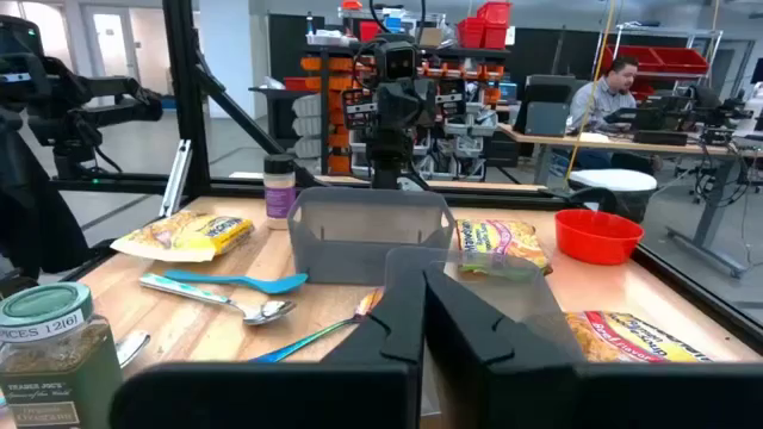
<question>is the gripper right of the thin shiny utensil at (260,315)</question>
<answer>yes</answer>
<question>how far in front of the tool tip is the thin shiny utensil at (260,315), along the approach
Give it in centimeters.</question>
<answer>22.7</answer>
